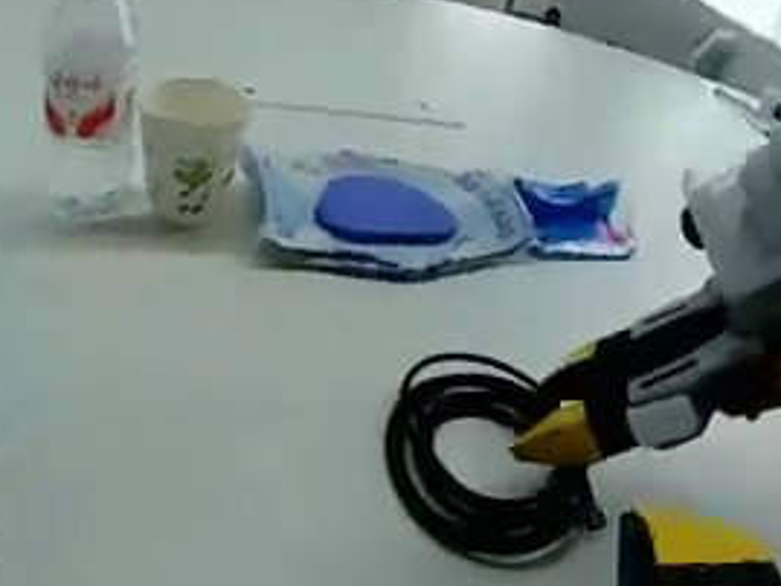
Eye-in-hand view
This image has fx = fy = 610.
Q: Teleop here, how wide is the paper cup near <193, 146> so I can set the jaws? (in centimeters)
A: ~5.6 cm
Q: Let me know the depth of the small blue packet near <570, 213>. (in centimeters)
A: ~49.9 cm
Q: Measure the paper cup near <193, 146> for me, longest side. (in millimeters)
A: ~99 mm
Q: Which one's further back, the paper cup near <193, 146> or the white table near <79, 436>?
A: The paper cup
